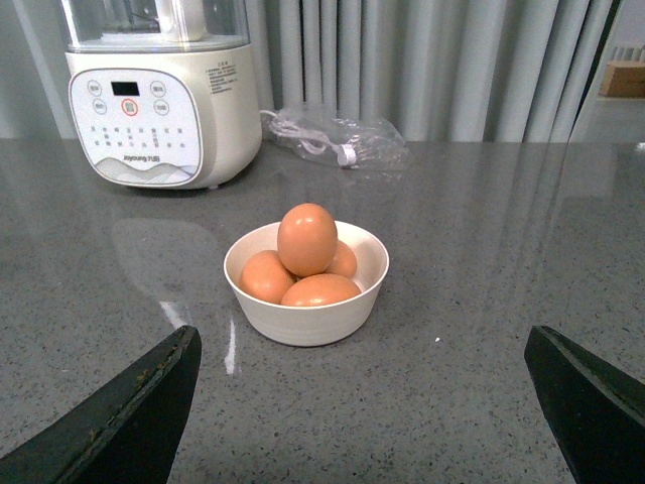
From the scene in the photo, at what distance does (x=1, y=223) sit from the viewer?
0.449 m

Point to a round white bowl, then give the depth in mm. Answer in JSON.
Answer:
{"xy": [307, 318], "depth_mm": 249}

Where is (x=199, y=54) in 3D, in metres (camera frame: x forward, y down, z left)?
(0.423, -0.204, 0.132)

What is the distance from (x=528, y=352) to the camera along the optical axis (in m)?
0.102

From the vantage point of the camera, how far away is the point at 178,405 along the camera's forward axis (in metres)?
0.088

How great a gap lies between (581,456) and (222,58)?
0.471m

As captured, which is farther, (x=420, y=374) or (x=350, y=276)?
(x=350, y=276)

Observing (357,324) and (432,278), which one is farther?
(432,278)

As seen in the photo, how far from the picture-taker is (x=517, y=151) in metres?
0.648

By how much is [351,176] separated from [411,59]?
25.9 centimetres

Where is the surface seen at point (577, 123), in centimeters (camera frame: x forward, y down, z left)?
(69.7, -21.7, -44.7)

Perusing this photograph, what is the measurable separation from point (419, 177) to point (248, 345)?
370 mm

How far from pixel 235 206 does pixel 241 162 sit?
0.074 meters

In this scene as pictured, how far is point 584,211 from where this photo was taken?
1.514 feet

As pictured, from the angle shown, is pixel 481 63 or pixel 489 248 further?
pixel 481 63

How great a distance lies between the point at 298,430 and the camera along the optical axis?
225 millimetres

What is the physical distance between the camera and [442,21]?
62.8 centimetres

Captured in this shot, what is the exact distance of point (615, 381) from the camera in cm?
7.7
